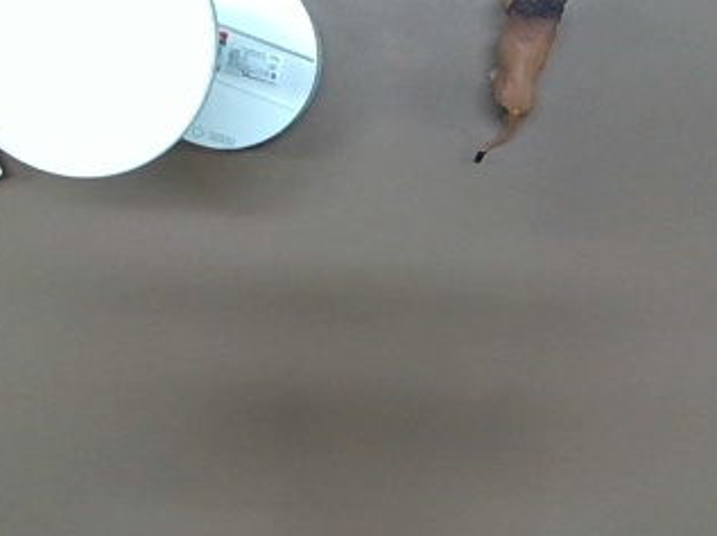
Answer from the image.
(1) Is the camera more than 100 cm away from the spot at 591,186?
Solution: no
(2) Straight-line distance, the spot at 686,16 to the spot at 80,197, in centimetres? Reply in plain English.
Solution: Measured point to point, the spot at 686,16 and the spot at 80,197 are 42.2 cm apart.
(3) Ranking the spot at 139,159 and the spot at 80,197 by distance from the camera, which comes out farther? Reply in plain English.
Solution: Of the spot at 139,159 and the spot at 80,197, the camera is farther from the spot at 80,197.
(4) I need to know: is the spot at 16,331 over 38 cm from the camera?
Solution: yes
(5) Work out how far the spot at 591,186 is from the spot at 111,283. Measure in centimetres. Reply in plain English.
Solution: The 3D distance between the spot at 591,186 and the spot at 111,283 comes to 33.7 cm.
